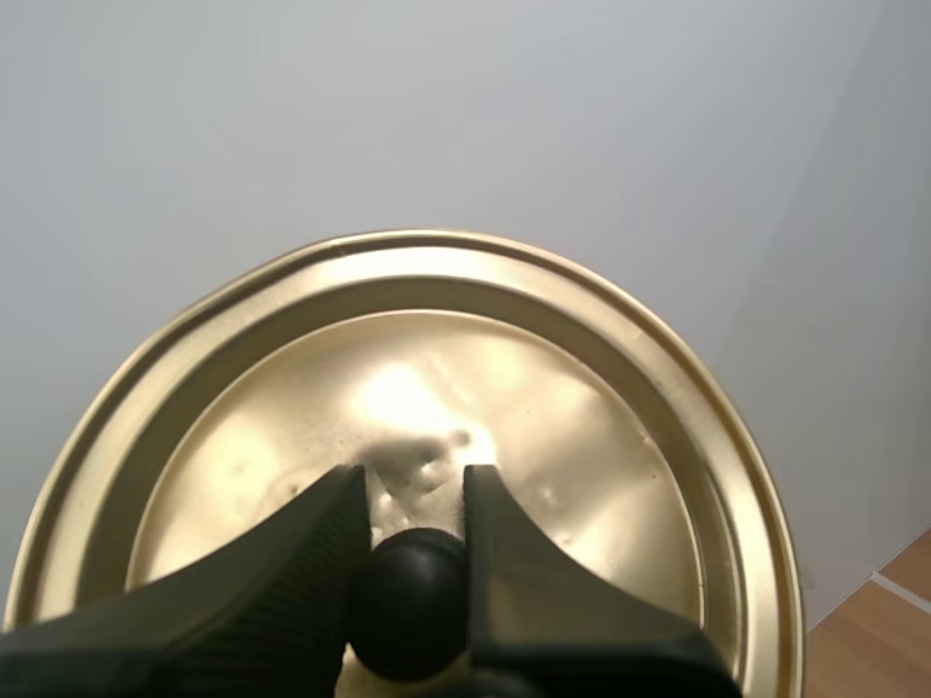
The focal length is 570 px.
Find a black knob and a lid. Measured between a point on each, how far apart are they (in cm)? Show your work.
Black knob: pixel (409, 592), depth: about 10.8 cm
Lid: pixel (415, 355), depth: about 14.5 cm
Difference in the image plane: about 4.5 cm
Depth difference = 14.5 - 10.8 = 3.7 cm
Straight-line distance = sqrt(difference in the image plane^2 + depth difference^2) = sqrt(4.5^2 + 3.7^2) = 5.8 cm
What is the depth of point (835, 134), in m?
0.477
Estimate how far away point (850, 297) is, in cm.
52.5
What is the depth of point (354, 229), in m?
0.342
